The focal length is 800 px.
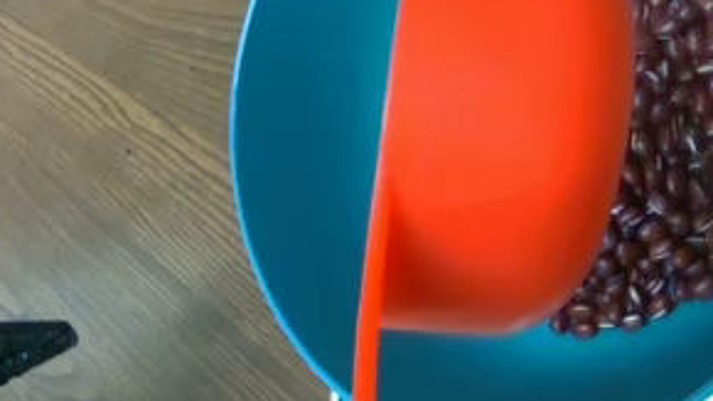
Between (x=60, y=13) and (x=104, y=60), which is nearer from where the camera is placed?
(x=104, y=60)

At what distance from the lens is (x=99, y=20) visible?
0.481 m

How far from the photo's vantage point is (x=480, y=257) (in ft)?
0.349

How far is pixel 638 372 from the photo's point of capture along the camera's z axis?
0.199 meters

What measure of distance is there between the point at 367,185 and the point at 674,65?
10.2 centimetres

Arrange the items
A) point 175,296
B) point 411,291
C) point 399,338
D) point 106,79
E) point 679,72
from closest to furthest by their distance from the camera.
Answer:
point 411,291 → point 679,72 → point 399,338 → point 175,296 → point 106,79

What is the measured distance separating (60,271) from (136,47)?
0.147m

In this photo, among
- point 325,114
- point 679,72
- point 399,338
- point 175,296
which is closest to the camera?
point 679,72

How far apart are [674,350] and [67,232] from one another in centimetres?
38.8

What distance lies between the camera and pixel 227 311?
39.2 cm

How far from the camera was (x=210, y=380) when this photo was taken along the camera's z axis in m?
0.397

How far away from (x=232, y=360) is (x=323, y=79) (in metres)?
0.183

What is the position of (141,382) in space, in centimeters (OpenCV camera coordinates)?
(-11.5, 9.7, 43.3)

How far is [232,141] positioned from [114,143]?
0.820 feet

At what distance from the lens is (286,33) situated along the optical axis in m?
0.242

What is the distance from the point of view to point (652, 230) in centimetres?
21.0

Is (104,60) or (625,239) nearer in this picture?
(625,239)

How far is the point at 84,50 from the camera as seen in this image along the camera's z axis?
489mm

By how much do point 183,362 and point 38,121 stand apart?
0.211 metres

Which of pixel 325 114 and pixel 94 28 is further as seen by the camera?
pixel 94 28

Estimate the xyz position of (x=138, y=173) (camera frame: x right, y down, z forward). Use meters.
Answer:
(-0.120, -0.015, 0.446)

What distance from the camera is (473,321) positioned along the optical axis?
0.116m

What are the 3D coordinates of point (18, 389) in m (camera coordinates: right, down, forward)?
(-0.215, 0.121, 0.518)
